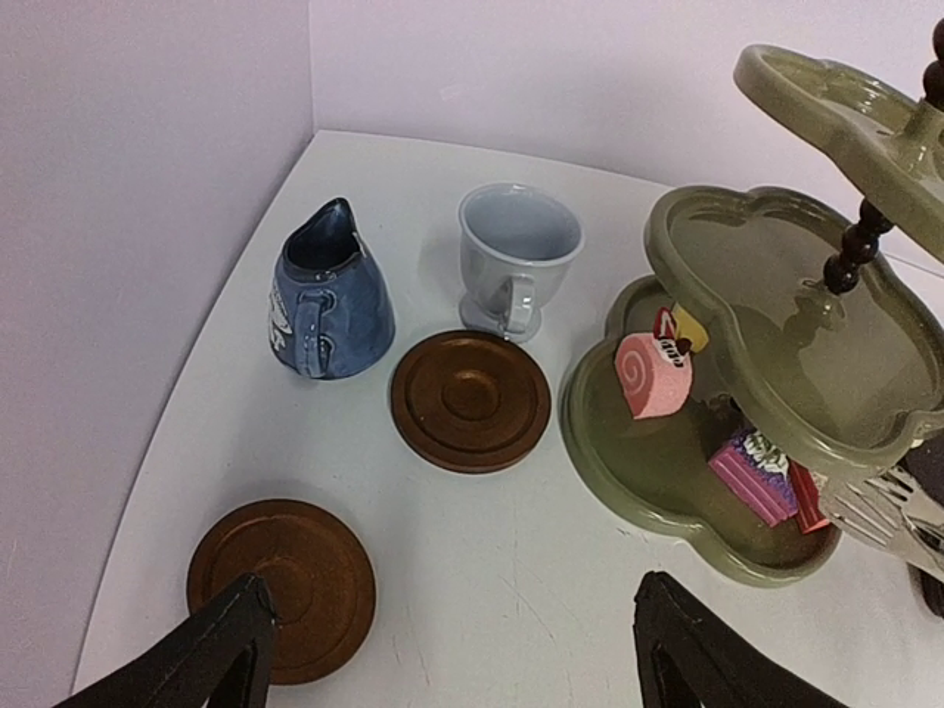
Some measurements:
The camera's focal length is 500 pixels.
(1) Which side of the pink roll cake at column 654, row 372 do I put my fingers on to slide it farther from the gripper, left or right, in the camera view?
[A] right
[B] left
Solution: B
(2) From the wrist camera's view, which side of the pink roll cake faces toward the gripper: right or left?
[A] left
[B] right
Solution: A
